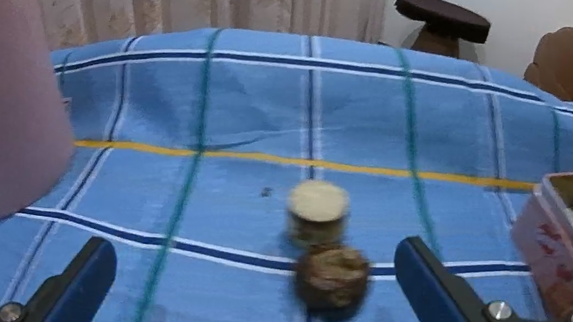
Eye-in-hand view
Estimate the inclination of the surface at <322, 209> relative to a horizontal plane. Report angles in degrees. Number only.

2

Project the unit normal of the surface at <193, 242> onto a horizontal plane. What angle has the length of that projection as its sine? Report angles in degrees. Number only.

0

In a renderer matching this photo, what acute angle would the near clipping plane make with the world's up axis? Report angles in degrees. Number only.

40

